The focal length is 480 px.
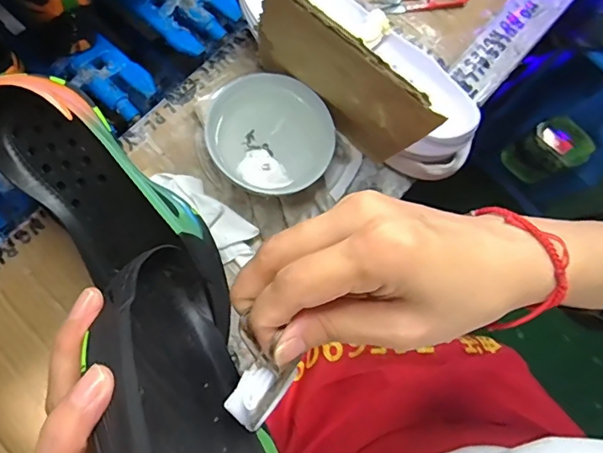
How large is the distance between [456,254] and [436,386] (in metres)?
0.265

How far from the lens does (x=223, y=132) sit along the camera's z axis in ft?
1.429

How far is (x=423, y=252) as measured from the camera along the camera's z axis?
20.1 cm

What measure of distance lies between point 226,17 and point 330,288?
17.33 inches

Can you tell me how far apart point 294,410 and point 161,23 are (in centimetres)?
43.3

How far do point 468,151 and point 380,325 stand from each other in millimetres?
296

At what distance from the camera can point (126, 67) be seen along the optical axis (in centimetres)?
49.4

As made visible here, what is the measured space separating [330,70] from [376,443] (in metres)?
0.285

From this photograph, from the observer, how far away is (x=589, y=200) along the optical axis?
137.2 cm

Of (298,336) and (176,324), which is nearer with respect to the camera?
(298,336)

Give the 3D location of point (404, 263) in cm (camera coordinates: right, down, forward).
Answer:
(3.8, 1.3, 19.9)

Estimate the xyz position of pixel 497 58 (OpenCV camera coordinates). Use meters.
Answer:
(0.205, -0.182, 0.541)

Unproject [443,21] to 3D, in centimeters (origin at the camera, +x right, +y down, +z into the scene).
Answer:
(15.2, -22.6, 53.9)

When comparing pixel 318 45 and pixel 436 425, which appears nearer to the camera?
pixel 318 45

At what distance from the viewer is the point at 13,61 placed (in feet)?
1.369

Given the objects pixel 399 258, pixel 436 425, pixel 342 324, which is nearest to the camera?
pixel 399 258

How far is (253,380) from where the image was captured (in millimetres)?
228

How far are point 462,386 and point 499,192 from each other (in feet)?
2.952

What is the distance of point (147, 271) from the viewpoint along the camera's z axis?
0.262 metres

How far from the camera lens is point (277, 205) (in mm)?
441

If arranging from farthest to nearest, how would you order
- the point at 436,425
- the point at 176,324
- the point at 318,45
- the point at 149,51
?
the point at 149,51 > the point at 436,425 > the point at 318,45 > the point at 176,324

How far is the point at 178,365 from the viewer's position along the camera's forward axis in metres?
0.246

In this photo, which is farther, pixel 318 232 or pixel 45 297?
pixel 45 297
